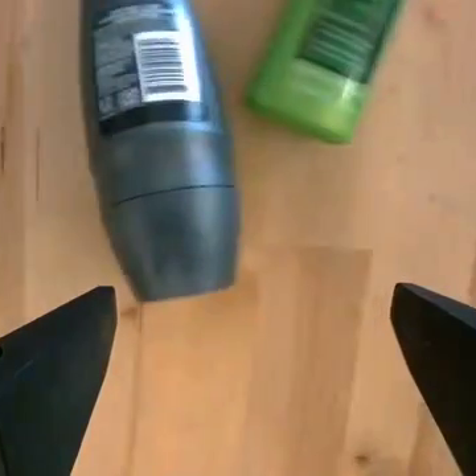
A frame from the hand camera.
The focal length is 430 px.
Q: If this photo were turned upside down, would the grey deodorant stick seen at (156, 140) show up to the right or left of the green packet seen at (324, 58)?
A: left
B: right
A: B
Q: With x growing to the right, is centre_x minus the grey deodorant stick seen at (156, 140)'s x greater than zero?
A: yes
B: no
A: A
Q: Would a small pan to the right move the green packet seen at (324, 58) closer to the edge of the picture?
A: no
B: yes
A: A
